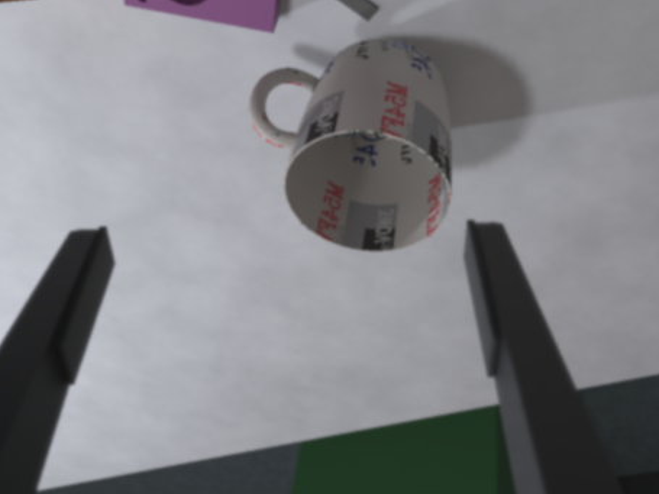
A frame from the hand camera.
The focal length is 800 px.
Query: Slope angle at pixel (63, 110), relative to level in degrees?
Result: 0°
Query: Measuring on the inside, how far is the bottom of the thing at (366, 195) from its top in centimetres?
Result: 9.8 cm
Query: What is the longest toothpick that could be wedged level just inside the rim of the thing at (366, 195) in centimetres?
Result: 9.4 cm
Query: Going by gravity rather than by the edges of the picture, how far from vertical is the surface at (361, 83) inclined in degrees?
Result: 3°
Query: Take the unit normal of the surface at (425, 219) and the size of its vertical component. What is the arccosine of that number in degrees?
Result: 89°
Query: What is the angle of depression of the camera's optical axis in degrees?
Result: 41°
